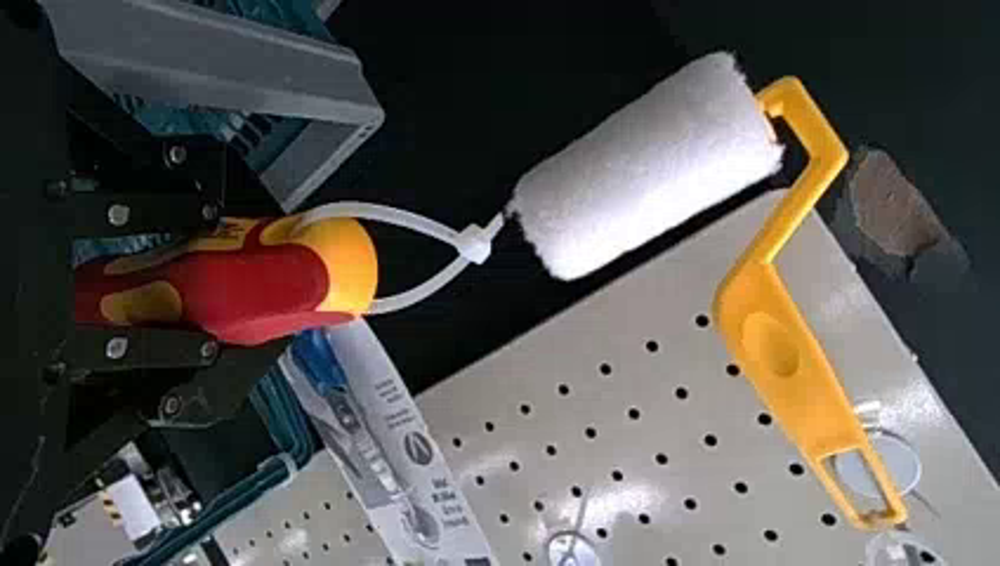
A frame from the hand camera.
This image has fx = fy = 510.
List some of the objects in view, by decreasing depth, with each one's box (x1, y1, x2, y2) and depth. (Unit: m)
- white perforated metal board: [215, 450, 389, 566]; 0.414 m
- white perforated metal board: [420, 193, 1000, 566]; 0.289 m
- packaged blue tool: [278, 321, 498, 566]; 0.244 m
- yellow paint roller: [509, 54, 906, 528]; 0.147 m

